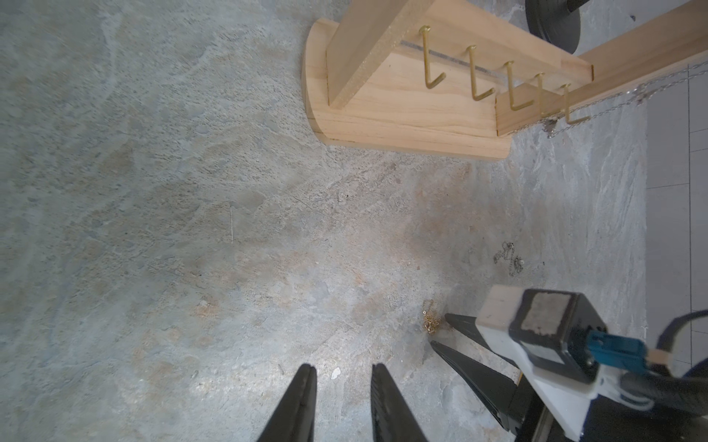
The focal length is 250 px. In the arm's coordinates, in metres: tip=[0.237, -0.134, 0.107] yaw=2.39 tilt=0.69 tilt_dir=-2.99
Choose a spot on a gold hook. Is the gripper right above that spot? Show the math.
Gold hook: pixel (426, 28)
Spot straight below the gripper: (284, 312)
Error right in the picture ≈ 0.056 m
Error up in the picture ≈ 0.159 m
Picture right, in the arm's axes = (cos(yaw), sin(yaw)) = (cos(2.39), sin(2.39)) = (-0.731, 0.683)
Picture up, in the arm's axes = (-sin(yaw), cos(yaw)) = (-0.683, -0.731)
Move = error right × picture right + error up × picture up = 0.056 × (-0.731, 0.683) + 0.159 × (-0.683, -0.731) = (-0.150, -0.078) m
Goal = tip + move = (0.237, -0.134) + (-0.150, -0.078) = (0.087, -0.212) m
Distance to move = √((-0.150)² + (-0.078)²) = 0.169 m
Lined up (within 0.02 m)? 0.169 ≥ 0.02, so no
